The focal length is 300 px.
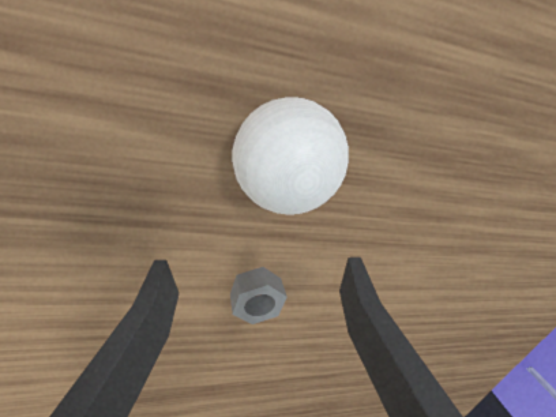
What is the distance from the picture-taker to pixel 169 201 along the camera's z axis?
0.191m

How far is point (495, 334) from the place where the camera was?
0.398 meters

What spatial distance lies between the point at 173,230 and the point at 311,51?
14.1 cm

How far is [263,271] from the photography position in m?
0.235

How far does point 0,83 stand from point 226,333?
23.7cm

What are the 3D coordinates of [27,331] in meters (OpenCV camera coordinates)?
(-0.189, 0.093, 0.220)

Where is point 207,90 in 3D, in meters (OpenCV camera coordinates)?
(-0.039, -0.064, 0.162)

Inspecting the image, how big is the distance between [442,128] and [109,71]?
20.8 centimetres

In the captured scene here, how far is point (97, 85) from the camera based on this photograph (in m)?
0.148

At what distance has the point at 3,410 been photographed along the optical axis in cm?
26.0

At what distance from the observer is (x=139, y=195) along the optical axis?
184mm

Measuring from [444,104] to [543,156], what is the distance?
0.114 metres

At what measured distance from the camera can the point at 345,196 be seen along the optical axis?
22.3 centimetres

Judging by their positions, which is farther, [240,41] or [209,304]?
[209,304]

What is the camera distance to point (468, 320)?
14.29 inches
